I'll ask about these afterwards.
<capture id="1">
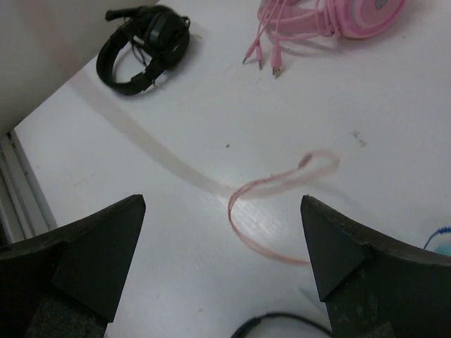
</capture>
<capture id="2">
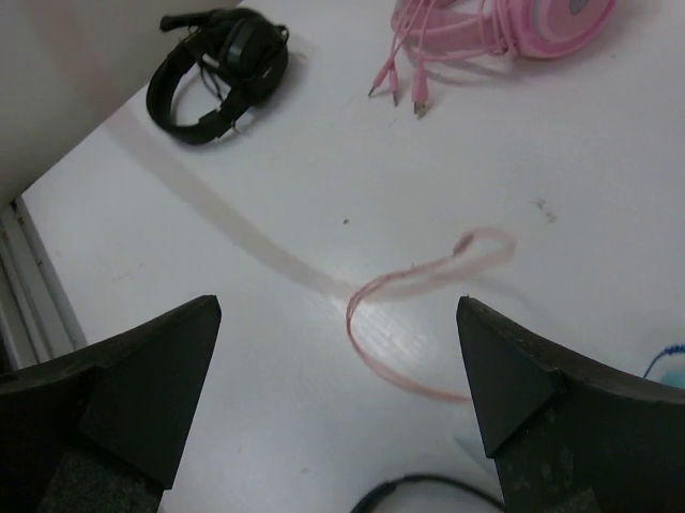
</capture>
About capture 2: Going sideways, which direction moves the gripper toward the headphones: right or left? left
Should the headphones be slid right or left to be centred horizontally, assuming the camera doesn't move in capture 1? right
